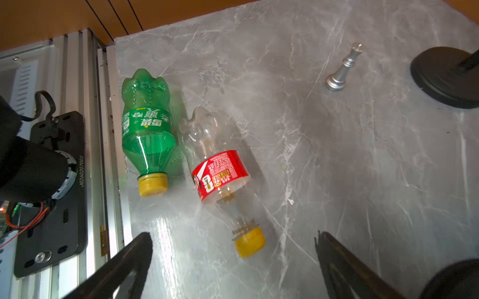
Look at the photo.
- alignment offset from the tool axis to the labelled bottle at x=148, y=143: 9.5 cm to the left / 0.2 cm up
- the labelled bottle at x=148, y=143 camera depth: 19.2 cm
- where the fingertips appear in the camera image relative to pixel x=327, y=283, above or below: above
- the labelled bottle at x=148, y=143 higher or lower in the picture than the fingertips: higher
